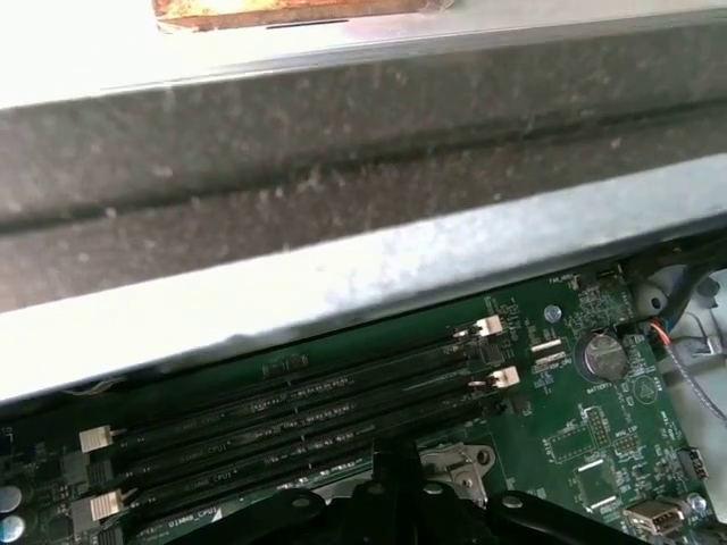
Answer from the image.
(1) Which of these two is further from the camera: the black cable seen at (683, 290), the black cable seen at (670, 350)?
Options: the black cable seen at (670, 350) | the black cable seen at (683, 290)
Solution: the black cable seen at (683, 290)
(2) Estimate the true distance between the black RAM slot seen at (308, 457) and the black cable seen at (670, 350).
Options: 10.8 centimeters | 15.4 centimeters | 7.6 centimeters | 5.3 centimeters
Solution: 15.4 centimeters
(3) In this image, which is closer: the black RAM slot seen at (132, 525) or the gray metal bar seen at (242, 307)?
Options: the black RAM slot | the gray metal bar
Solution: the gray metal bar
